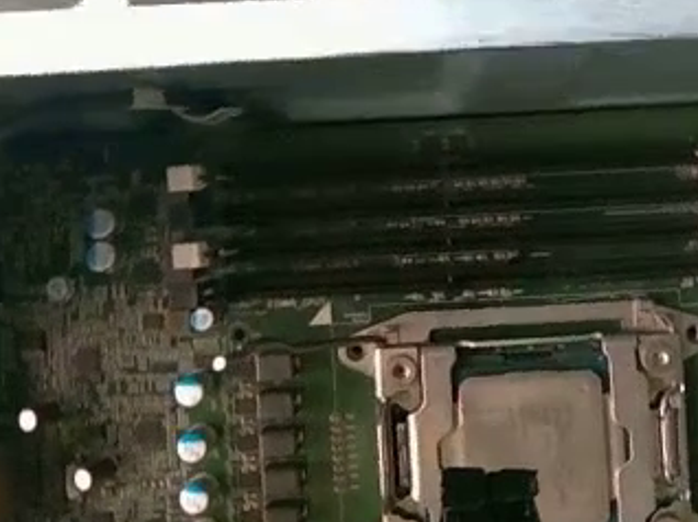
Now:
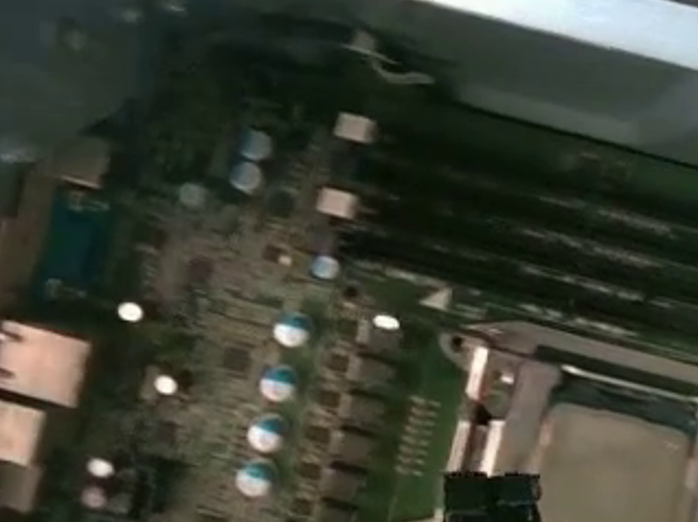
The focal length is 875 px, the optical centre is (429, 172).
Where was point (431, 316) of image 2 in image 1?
[322, 334]
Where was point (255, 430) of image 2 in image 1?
[185, 495]
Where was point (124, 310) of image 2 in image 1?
[22, 420]
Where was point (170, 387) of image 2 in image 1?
[87, 480]
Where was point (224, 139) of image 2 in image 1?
[75, 225]
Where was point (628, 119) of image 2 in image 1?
[441, 89]
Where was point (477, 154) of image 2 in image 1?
[319, 165]
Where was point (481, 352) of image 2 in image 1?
[377, 353]
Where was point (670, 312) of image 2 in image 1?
[549, 259]
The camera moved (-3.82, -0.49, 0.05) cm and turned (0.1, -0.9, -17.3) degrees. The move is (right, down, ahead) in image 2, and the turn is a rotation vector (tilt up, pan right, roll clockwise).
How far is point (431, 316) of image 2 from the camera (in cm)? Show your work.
Same point in image 1: (322, 334)
Lens distortion: small
Corrected for the turn = (322, 334) rotated by (-0.1, 0.9, 17.3) degrees = (292, 298)
Disparity in x = 292 - 431 = -139 px
Pixels from centre = 292 - 429 = -137 px
Depth = (focal length · move right - pixels from centre · move ahead) / disparity = (875 · (-3.82) - (-137) · 0.05) / (-139) = (-3342.5 - (-6.85)) / (-139) = -3335.65 / (-139) = 24.0 cm
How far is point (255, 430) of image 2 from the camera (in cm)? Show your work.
Same point in image 1: (185, 495)
Lens distortion: small
Corrected for the turn = (185, 495) rotated by (-0.1, 0.9, 17.3) degrees = (115, 410)
Disparity in x = 115 - 255 = -140 px
Pixels from centre = 115 - 429 = -314 px
Depth = (focal length · move right - pixels from centre · move ahead) / disparity = (875 · (-3.82) - (-314) · 0.05) / (-140) = (-3342.5 - (-15.7)) / (-140) = -3326.8 / (-140) = 23.8 cm
